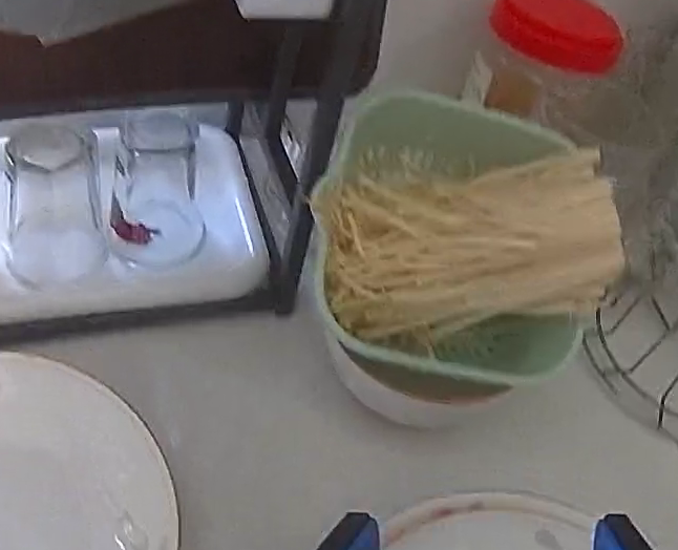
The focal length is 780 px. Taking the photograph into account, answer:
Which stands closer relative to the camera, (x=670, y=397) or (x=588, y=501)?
(x=588, y=501)

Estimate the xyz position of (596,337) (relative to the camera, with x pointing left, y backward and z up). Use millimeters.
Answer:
(-175, -518, -42)

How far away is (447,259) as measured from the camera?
1.216 ft

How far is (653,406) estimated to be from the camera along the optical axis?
48.7 cm

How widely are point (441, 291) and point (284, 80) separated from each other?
160 millimetres

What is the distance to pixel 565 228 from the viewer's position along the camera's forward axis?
1.186 ft

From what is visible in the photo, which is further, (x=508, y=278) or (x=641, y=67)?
(x=641, y=67)

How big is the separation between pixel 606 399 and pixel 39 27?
39.8 cm

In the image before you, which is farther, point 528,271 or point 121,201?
point 121,201

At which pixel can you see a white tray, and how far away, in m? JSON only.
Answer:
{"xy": [39, 279], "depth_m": 0.446}

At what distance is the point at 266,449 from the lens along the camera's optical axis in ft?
1.356

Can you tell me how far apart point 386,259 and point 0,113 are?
23.3 cm

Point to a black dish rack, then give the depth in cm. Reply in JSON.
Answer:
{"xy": [49, 38], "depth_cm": 32.7}

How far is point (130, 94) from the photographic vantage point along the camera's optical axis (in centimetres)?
42.8

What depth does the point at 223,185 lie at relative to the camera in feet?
1.708

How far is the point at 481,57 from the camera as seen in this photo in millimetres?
518

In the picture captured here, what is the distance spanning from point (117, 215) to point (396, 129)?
7.11 inches

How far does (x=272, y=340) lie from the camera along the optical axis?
46.5 centimetres

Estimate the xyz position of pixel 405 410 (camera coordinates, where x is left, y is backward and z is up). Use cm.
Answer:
(-3.3, -39.5, -6.8)
